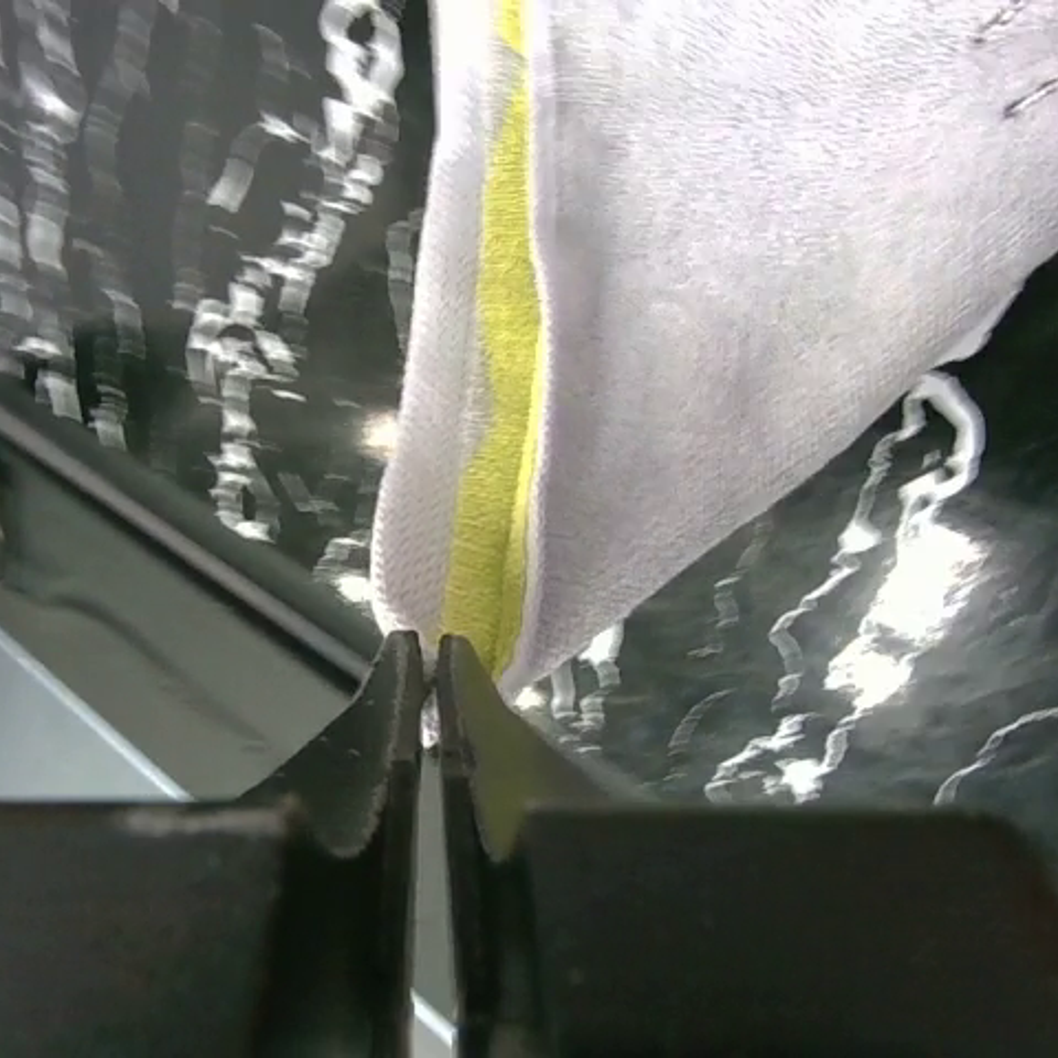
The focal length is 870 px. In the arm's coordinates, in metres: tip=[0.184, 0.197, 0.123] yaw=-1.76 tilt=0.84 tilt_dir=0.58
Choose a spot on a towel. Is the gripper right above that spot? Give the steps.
Towel: at (741, 265)
Spot straight below the gripper: (598, 558)
Error right in the picture ≈ 0.015 m
Error up in the picture ≈ 0.063 m
Picture right, in the arm's axes = (cos(yaw), sin(yaw)) = (cos(-1.76), sin(-1.76)) = (-0.188, -0.982)
Picture up, in the arm's axes = (-sin(yaw), cos(yaw)) = (0.982, -0.188)
Move = error right × picture right + error up × picture up = 0.015 × (-0.188, -0.982) + 0.063 × (0.982, -0.188) = (0.059, -0.027) m
Goal = tip + move = (0.184, 0.197) + (0.059, -0.027) = (0.243, 0.170) m
Length of the move = √(0.059² + (-0.027)²) = 0.065 m
Lined up (within 0.02 m)? 0.065 ≥ 0.02, so no
